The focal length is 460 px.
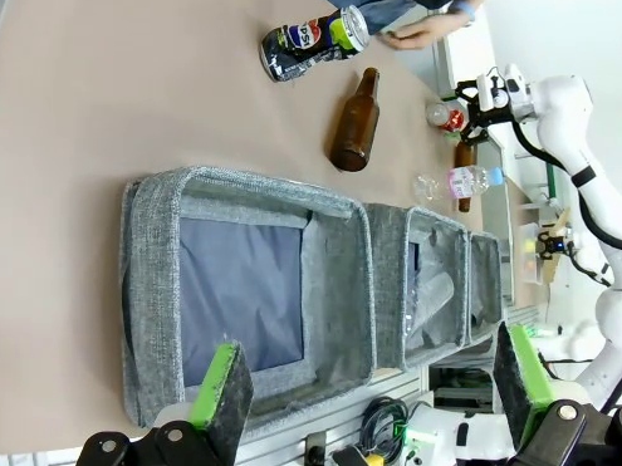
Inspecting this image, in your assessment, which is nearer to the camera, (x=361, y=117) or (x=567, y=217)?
(x=361, y=117)

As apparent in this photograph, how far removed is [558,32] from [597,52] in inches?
13.91

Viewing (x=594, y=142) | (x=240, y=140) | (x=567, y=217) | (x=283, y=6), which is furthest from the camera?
(x=594, y=142)

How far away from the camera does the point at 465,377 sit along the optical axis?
2457 mm

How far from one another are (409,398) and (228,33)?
3.090 feet

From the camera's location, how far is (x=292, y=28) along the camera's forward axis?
51.8cm

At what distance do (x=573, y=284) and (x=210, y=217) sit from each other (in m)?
3.365

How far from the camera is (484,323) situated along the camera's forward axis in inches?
41.45

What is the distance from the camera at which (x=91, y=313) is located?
13.56 inches

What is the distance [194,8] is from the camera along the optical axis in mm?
455

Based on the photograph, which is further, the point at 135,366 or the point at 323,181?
the point at 323,181

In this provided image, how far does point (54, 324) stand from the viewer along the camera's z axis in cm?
31.6

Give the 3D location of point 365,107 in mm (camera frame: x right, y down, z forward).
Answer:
(81, -186, 655)

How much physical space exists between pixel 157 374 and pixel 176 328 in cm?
4.7

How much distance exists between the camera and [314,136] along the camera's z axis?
2.025 ft

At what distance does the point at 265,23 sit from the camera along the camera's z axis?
0.554 metres

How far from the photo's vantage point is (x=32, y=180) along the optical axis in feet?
1.017

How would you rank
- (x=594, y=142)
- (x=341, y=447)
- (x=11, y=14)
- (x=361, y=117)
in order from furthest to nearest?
(x=594, y=142), (x=341, y=447), (x=361, y=117), (x=11, y=14)

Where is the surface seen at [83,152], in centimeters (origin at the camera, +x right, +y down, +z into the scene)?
(-19.3, -6.8, 34.9)

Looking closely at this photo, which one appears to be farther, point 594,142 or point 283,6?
point 594,142

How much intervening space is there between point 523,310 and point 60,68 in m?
2.235

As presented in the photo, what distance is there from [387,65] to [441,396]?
7.302ft

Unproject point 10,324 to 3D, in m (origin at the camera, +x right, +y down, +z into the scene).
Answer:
(-0.225, 0.071, 0.286)
